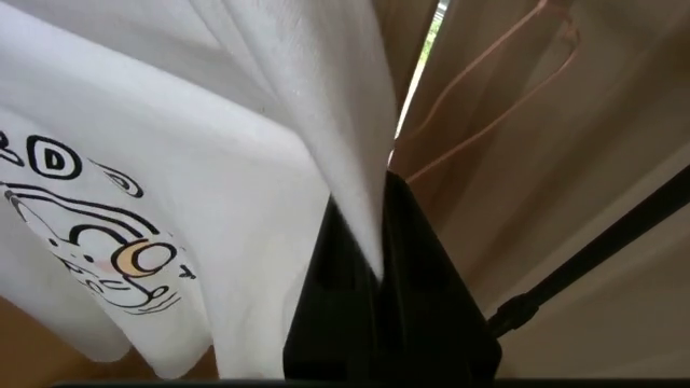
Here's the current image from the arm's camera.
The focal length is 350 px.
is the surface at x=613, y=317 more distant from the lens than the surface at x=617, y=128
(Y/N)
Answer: Y
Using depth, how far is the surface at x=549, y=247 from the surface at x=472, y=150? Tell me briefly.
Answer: Straight line: 0.235 metres.
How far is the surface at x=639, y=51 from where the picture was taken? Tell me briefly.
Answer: About 0.445 metres from the camera.
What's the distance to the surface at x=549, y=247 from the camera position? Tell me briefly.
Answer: Around 0.657 metres.
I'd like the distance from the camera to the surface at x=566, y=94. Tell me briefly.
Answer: It's about 0.530 metres away.
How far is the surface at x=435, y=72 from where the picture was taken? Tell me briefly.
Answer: 0.656 metres or so.
